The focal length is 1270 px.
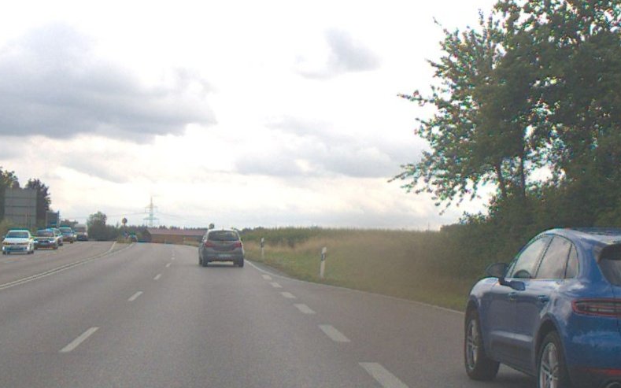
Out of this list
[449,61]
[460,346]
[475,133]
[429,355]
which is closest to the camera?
[429,355]

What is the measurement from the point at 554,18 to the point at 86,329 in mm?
20936

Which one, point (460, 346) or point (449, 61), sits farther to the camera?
point (449, 61)

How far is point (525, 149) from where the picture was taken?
130 feet

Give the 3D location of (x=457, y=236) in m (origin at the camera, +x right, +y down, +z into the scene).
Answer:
(4.72, 1.30, 41.08)

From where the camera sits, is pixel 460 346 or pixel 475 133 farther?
pixel 475 133

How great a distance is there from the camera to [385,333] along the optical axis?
19432mm

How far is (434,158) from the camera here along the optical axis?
4202cm

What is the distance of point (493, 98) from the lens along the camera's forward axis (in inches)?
1553

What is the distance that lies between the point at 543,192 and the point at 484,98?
11.3 ft

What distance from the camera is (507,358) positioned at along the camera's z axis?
12.9m

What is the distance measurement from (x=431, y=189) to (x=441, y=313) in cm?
1814

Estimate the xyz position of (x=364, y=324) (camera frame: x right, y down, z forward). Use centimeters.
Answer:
(89, 206, 2109)

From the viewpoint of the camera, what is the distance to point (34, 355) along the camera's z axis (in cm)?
1516

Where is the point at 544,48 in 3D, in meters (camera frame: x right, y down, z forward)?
(6.46, -3.83, 35.69)

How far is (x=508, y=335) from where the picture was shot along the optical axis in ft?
41.7

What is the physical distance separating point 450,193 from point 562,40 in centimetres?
864

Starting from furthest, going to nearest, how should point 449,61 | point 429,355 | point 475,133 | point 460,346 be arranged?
point 449,61
point 475,133
point 460,346
point 429,355

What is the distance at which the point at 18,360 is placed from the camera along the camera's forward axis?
47.9ft

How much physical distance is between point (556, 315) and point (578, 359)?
0.83m

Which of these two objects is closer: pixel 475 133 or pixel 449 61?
pixel 475 133

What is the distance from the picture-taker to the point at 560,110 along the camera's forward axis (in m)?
38.2

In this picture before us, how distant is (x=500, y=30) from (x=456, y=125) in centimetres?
336
